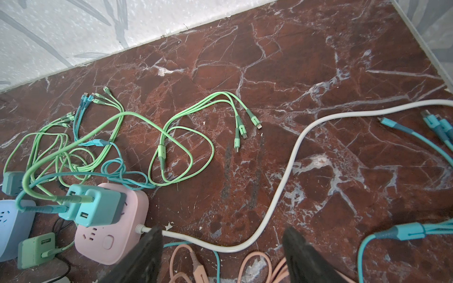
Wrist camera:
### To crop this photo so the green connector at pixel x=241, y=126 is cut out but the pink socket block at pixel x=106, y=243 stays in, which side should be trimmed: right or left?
Right

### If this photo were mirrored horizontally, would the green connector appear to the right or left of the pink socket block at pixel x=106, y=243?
Left

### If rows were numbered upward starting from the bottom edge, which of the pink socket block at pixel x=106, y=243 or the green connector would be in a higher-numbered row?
The green connector

